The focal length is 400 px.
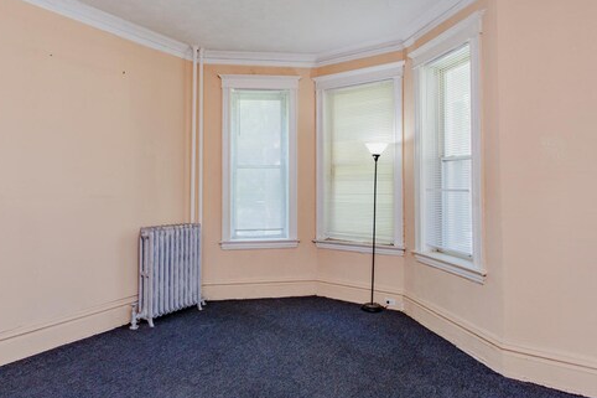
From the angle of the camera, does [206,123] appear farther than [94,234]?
Yes

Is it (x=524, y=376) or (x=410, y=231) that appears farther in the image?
(x=410, y=231)

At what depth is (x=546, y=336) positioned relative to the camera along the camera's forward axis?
104 inches

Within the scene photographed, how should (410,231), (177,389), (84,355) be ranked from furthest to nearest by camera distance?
(410,231) → (84,355) → (177,389)

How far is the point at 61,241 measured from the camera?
3087 millimetres

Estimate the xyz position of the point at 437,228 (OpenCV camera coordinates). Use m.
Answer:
(1.22, 0.26, 3.60)

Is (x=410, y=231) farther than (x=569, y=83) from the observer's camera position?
Yes

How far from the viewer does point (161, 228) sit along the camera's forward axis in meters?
3.72

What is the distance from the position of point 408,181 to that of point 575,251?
1.61 meters

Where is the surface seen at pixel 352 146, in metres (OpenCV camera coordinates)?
(0.58, -0.57, 4.39)

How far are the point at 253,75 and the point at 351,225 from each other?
1.97 m

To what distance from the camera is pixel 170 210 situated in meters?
4.05

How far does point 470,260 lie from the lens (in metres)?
3.19

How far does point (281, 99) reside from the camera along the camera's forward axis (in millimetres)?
4514

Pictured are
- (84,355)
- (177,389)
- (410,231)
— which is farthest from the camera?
(410,231)

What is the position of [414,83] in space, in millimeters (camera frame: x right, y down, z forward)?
(1073, -1078, 3747)

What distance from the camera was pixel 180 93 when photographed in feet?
13.5

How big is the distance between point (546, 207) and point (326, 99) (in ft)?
8.35

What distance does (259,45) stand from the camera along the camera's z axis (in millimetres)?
4068

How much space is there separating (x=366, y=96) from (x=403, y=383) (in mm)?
2823

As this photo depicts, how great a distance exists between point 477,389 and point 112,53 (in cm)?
378

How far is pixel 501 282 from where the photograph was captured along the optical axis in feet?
9.04

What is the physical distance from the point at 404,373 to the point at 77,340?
2.53 meters
